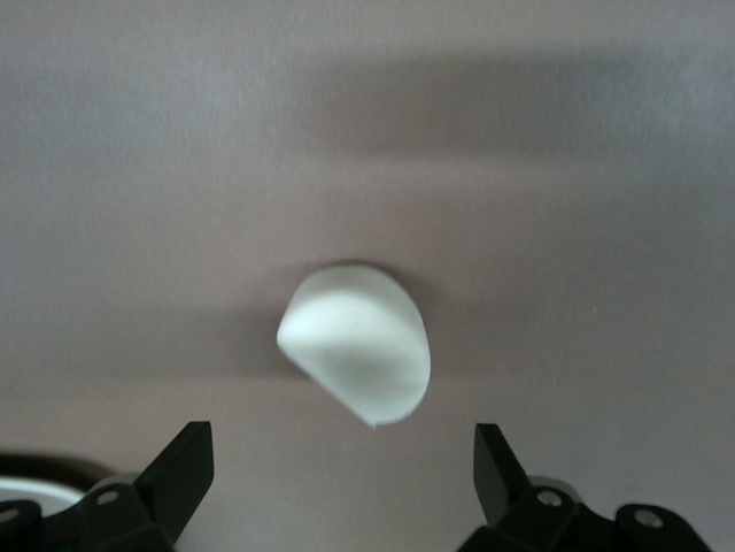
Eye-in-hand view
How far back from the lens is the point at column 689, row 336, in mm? 194 mm.
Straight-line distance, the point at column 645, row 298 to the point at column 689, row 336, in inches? 1.2 in.
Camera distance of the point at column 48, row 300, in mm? 193 mm.
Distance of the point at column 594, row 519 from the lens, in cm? 10.4 cm.
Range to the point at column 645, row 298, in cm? 18.8 cm.
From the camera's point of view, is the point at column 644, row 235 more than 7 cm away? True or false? True.
